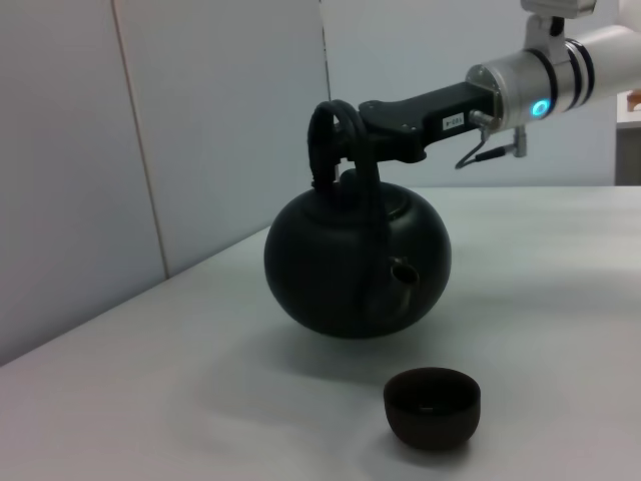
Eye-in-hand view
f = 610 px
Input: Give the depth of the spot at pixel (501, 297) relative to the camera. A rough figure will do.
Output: about 0.50 metres
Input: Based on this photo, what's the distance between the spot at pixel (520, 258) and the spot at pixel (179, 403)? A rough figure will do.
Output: about 0.35 metres
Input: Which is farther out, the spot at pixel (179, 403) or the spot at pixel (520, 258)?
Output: the spot at pixel (520, 258)
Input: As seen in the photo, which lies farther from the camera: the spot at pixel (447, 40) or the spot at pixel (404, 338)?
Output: the spot at pixel (447, 40)
